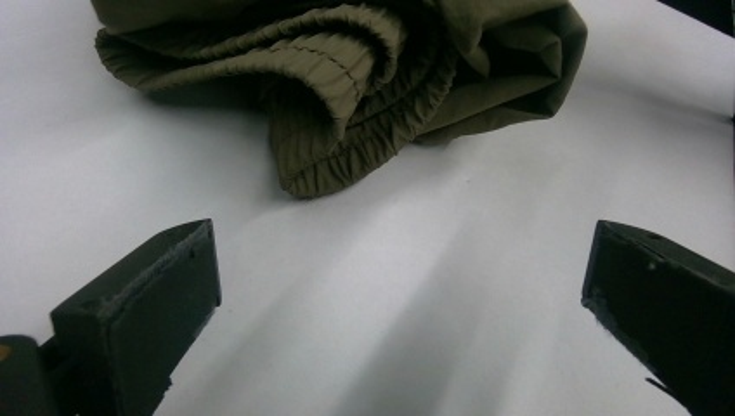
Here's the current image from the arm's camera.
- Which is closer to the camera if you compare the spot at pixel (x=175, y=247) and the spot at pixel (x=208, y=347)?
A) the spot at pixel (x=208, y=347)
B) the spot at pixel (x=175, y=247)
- B
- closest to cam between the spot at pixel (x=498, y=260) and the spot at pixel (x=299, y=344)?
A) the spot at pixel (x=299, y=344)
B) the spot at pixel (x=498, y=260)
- A
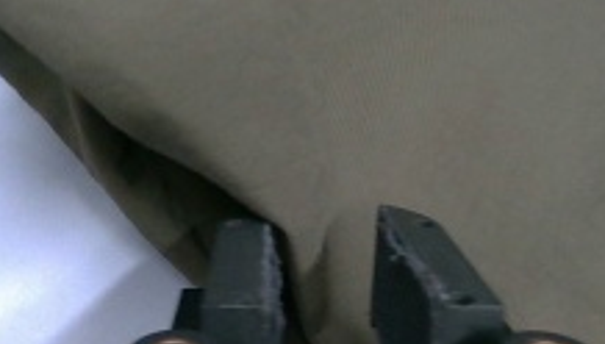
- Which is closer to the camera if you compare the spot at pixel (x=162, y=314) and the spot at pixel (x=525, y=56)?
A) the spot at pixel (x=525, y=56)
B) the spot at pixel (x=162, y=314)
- B
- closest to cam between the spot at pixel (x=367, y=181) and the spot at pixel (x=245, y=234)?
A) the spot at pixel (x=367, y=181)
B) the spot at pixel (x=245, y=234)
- B
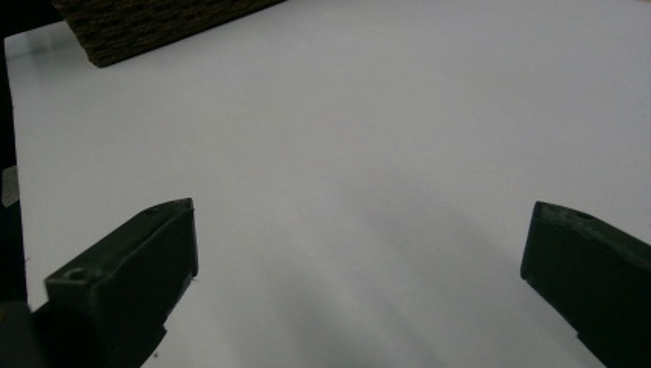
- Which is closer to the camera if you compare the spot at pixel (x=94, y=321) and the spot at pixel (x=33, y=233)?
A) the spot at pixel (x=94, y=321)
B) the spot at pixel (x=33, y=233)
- A
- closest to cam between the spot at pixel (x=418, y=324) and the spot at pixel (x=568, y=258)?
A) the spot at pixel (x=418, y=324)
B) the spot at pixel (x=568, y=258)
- B
